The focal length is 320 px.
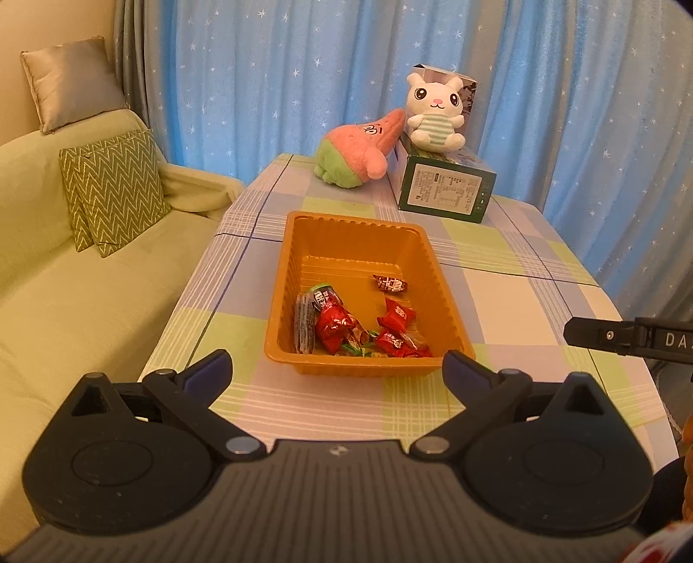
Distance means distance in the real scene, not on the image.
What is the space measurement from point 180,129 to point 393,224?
3.820 ft

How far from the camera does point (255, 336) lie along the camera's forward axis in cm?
37.5

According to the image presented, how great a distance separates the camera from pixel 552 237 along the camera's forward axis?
0.710m

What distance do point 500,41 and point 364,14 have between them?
0.411 meters

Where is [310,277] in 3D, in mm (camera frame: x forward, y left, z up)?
(471, 41, -4)

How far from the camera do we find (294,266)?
0.418m

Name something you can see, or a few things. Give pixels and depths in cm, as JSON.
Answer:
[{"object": "orange plastic tray", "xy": [360, 230], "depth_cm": 49.4}, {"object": "green box", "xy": [446, 191], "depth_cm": 64.4}, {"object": "zigzag cushion", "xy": [113, 191], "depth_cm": 89.5}, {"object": "white bunny plush", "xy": [433, 113], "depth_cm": 58.9}]

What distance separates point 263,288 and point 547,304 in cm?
48.5

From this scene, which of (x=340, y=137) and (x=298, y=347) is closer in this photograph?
(x=298, y=347)

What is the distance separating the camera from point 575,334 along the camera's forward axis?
0.165 m

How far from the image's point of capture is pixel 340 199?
67.6 centimetres

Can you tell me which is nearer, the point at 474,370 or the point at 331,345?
the point at 474,370

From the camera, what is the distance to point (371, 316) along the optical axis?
0.428 meters

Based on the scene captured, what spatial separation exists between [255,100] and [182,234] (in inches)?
21.82

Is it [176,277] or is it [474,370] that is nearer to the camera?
[474,370]

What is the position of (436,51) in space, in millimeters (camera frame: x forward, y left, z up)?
(761, -291, 660)

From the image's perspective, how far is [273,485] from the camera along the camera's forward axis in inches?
1.90

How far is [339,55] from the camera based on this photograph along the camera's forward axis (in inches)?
32.35
